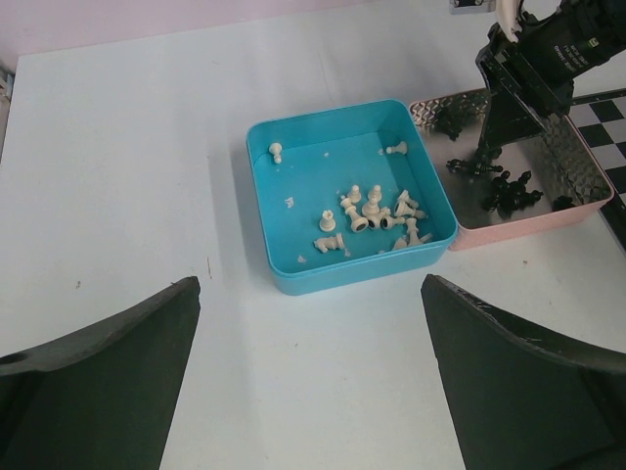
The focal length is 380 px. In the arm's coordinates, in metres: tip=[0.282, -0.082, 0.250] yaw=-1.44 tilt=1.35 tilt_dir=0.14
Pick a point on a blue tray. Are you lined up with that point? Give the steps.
Blue tray: at (334, 147)
Spot straight below the gripper: (321, 370)
Gap right in the picture ~ 0.019 m
Gap up in the picture ~ 0.260 m
Picture right, in the arm's axes = (cos(yaw), sin(yaw)) = (cos(-1.44), sin(-1.44)) = (0.130, -0.991)
Picture up, in the arm's axes = (-sin(yaw), cos(yaw)) = (0.991, 0.130)
Move = gap right * picture right + gap up * picture up = 0.019 * (0.130, -0.991) + 0.260 * (0.991, 0.130) = (0.260, 0.015) m
Target = tip + move = (0.282, -0.082) + (0.260, 0.015) = (0.542, -0.067) m
Length of the move = sqrt(0.260**2 + 0.015**2) = 0.260 m
Lined up (within 0.02 m)? 0.260 >= 0.02, so no
